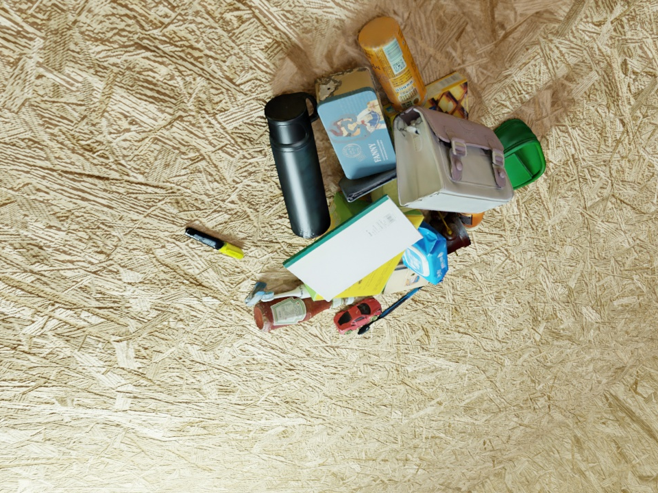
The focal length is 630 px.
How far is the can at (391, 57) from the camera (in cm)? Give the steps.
Opposite edges: (371, 19), (414, 105)
True size parallel to the image plane ≈ 13.6 cm
Apparent size = √((414 − 371)² + (105 − 19)²) = 96 px
Depth = focal length × true size ÷ apparent size = 630 × 13.6 ÷ 96 = 89.2 cm
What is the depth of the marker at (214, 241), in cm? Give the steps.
Opposite edges: (185, 231), (243, 255)
True size parallel to the image plane ≈ 10.3 cm
Apparent size = √((243 − 185)² + (255 − 231)²) = 63 px
Depth = focal length × true size ÷ apparent size = 630 × 10.3 ÷ 63 = 103.0 cm
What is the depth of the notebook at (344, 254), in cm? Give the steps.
Opposite edges: (304, 284), (406, 216)
True size parallel to the image plane ≈ 20.8 cm
Apparent size = √((406 − 304)² + (284 − 216)²) = 123 px
Depth = focal length × true size ÷ apparent size = 630 × 20.8 ÷ 123 = 106.5 cm
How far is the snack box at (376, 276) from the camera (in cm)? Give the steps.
Opposite edges: (342, 194), (310, 296)
True size parallel to the image plane ≈ 19.5 cm
Apparent size = √((342 − 310)² + (296 − 194)²) = 107 px
Depth = focal length × true size ÷ apparent size = 630 × 19.5 ÷ 107 = 114.8 cm
